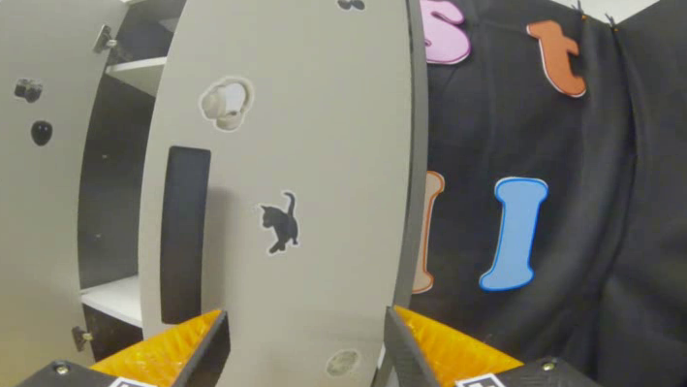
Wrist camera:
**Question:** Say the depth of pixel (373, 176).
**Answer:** 29.6 cm.

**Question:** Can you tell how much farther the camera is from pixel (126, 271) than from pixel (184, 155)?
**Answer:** 28.3 cm.

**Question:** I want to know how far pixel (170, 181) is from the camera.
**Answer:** 21.2 cm.

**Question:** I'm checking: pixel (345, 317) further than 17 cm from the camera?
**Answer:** Yes.

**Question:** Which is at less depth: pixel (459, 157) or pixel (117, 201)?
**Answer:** Pixel (117, 201).

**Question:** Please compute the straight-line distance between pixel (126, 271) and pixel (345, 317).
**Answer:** 49.1 cm.

